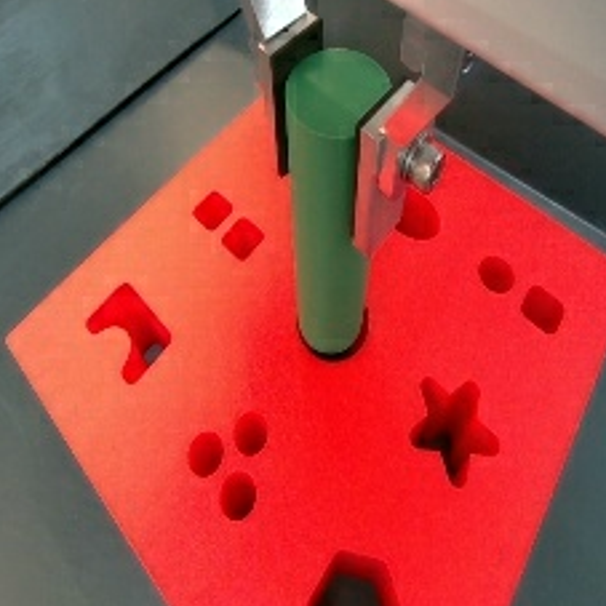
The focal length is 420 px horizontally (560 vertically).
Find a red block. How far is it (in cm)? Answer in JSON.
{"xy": [244, 468], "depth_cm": 17.4}
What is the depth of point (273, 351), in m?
0.199
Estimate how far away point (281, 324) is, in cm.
20.5
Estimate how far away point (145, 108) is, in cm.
35.5
